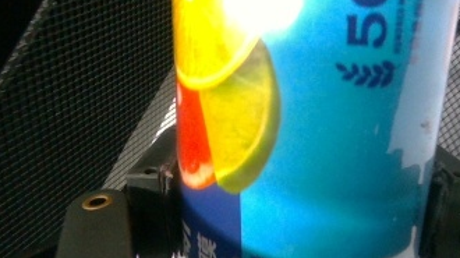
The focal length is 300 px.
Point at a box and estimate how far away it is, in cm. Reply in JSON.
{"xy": [325, 135], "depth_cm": 5.1}
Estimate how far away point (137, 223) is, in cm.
7.1
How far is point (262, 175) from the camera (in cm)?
5.4
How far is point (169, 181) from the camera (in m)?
0.070
